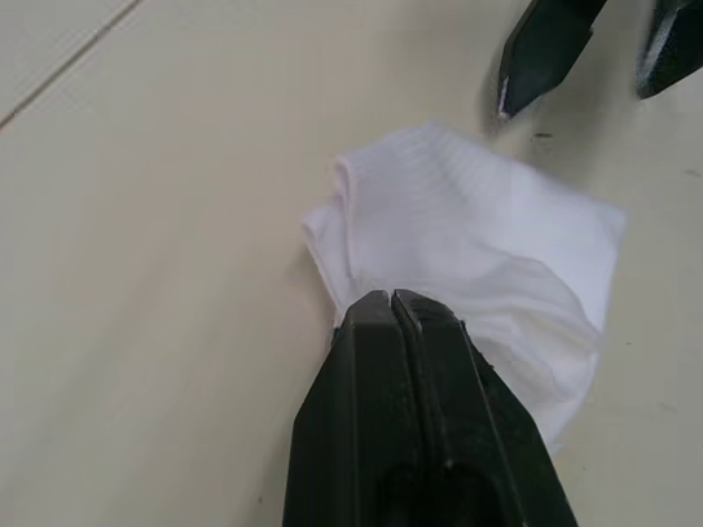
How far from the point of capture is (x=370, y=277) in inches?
5.07

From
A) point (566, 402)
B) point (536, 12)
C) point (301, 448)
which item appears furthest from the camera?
point (536, 12)

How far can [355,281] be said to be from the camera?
129 mm

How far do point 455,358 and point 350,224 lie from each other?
0.232 ft

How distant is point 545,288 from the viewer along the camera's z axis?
0.129 m

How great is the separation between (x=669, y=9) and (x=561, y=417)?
0.099 meters

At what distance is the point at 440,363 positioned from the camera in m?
0.067

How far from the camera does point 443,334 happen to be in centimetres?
7.2

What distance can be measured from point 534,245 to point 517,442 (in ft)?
0.313

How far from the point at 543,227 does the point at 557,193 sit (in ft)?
0.058

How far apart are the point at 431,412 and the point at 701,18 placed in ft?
0.403

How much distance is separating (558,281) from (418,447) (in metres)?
0.089

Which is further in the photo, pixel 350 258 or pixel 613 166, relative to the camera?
pixel 613 166

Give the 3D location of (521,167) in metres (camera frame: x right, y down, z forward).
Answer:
(0.056, -0.032, 0.168)

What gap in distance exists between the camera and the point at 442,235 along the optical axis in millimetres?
141

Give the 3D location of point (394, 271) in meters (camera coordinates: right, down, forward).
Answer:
(0.011, 0.002, 0.131)

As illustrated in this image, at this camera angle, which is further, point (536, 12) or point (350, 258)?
point (536, 12)

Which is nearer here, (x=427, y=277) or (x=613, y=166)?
(x=427, y=277)

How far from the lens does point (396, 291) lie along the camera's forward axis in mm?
92

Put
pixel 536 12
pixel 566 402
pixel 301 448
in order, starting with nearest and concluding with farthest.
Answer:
pixel 301 448 → pixel 566 402 → pixel 536 12

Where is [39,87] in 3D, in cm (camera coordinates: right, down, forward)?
(-15.3, -8.7, 24.6)

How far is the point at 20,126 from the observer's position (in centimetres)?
23.3

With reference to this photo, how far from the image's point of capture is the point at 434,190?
0.492ft
